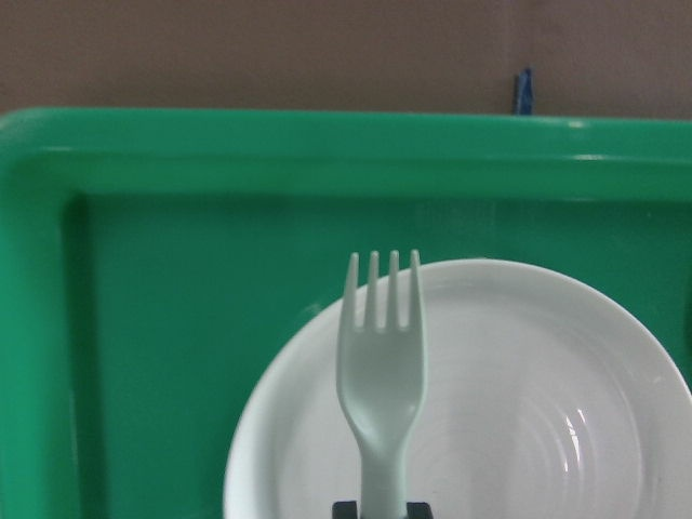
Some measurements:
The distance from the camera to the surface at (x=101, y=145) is 161 millimetres.
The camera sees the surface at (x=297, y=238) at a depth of 198 millimetres.
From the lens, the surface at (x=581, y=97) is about 202 millimetres away.
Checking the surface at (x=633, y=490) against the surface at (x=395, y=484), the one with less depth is the surface at (x=395, y=484).
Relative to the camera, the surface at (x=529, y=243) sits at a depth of 204 millimetres.
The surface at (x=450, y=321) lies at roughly 200 millimetres from the camera.
